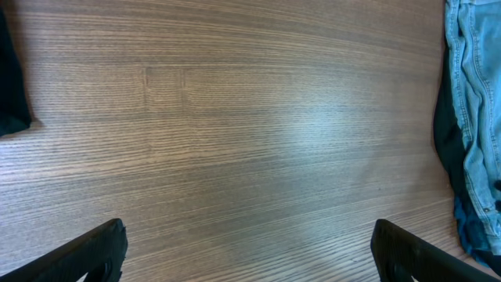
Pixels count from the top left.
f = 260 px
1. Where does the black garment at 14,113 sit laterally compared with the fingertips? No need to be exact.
It's 18 centimetres left.
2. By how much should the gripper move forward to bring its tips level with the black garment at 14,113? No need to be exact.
Roughly 11 centimetres ahead of the tips.
